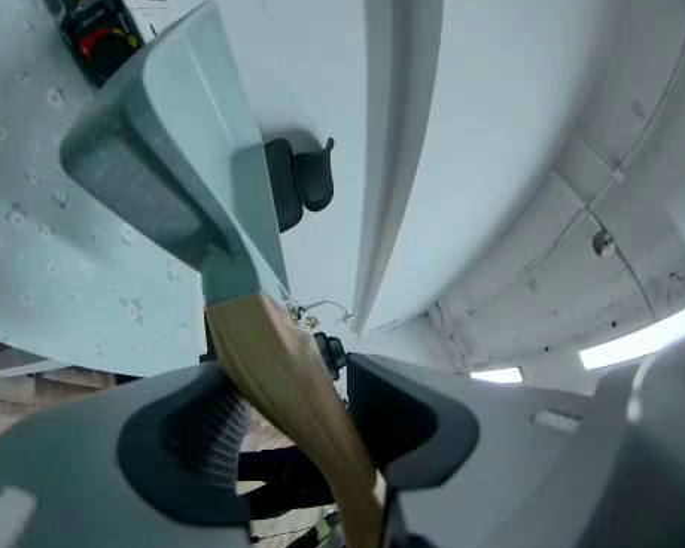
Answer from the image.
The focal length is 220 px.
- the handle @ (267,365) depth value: 78 mm
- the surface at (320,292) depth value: 1971 mm
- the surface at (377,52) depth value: 518 mm
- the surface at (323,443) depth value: 74 mm
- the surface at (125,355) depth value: 123 mm
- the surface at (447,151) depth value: 824 mm
